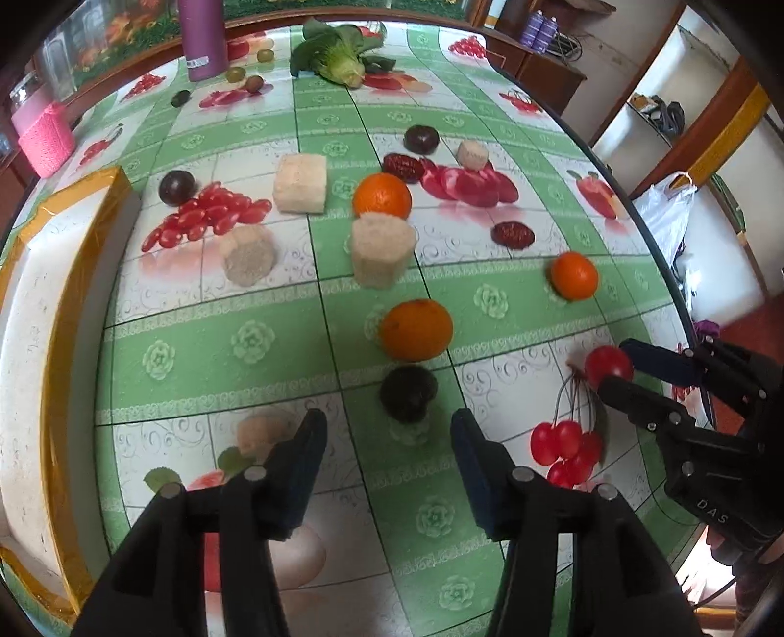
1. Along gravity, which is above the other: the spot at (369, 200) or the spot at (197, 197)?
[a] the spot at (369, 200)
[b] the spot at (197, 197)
[a] the spot at (369, 200)
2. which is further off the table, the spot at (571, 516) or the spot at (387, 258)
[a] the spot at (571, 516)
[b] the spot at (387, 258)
[a] the spot at (571, 516)
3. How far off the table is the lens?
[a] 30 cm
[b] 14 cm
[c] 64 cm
[b] 14 cm
